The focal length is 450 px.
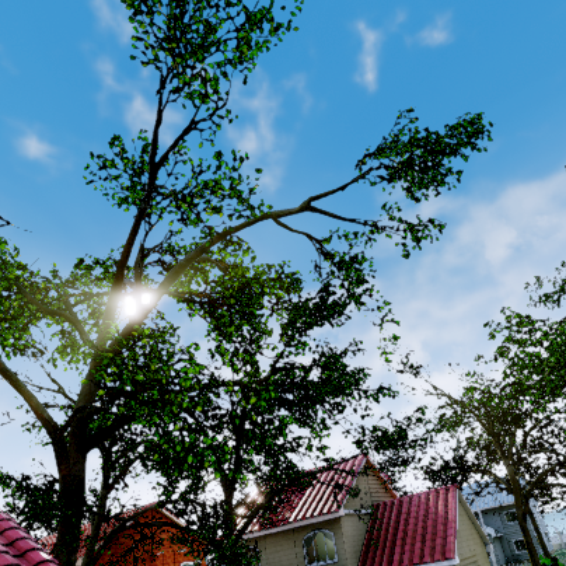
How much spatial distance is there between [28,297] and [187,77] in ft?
38.2

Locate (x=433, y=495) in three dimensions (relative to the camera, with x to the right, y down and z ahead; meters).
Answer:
(8.37, 11.74, 22.93)

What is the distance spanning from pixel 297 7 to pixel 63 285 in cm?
1607

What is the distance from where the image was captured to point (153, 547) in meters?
28.2

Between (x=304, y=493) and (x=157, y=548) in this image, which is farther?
(x=157, y=548)

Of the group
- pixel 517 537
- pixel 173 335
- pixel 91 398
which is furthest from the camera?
pixel 517 537

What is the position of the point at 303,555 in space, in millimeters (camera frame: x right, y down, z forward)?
(1160, 14447, 22483)

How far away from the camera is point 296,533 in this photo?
76.3ft

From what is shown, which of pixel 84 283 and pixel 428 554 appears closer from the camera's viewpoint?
pixel 428 554

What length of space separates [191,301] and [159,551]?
2102 centimetres

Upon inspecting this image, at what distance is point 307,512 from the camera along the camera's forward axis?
23399 mm

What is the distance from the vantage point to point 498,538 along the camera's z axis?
151 ft

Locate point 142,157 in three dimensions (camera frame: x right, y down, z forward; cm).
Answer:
(-610, -548, 2161)

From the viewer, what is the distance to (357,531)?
2277 cm

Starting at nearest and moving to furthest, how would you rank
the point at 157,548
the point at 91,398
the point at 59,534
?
the point at 59,534
the point at 91,398
the point at 157,548

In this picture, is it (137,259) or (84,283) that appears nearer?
(137,259)

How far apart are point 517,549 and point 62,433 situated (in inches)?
1999

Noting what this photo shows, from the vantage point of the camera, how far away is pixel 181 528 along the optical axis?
54.6 feet

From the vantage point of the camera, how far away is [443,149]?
67.6 ft

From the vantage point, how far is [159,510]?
32.5 metres

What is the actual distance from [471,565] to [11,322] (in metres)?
24.1

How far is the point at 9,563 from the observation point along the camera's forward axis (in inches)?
293

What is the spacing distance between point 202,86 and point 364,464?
72.7ft
